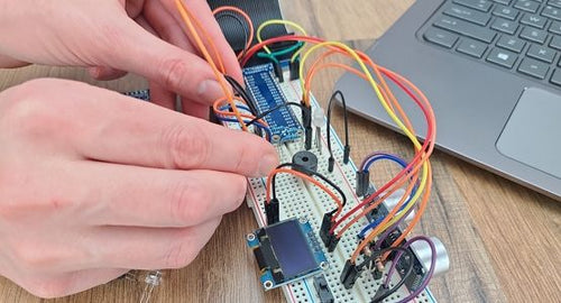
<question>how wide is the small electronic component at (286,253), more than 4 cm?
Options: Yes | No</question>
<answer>No</answer>
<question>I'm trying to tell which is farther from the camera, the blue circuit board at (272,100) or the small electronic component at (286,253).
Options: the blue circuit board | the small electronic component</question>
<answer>the blue circuit board</answer>
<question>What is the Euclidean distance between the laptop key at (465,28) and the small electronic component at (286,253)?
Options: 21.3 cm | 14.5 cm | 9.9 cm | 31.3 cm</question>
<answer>14.5 cm</answer>
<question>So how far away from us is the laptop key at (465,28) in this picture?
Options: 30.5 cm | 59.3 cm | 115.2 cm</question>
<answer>30.5 cm</answer>
